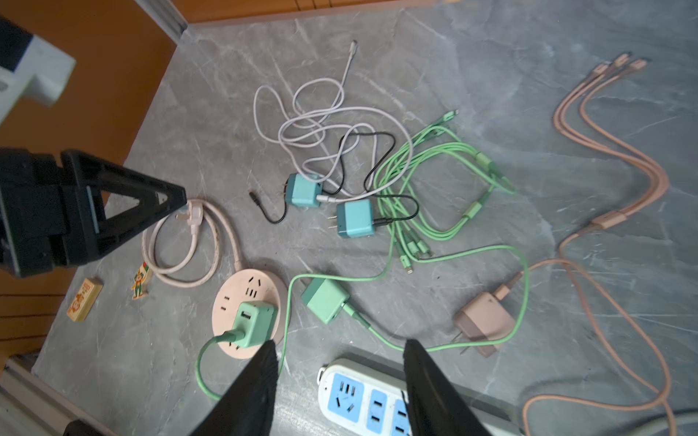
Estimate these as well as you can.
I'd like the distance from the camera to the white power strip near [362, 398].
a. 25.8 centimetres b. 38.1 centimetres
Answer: a
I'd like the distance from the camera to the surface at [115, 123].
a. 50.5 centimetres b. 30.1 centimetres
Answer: a
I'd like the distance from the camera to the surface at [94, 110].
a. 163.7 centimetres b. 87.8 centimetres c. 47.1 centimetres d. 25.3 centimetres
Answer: c
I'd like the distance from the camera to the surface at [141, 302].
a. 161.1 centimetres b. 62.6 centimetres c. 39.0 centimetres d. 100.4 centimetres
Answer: c
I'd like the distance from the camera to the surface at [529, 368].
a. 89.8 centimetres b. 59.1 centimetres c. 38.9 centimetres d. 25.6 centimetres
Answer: d
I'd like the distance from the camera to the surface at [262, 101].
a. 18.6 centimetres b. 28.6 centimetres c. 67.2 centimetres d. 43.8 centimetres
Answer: d
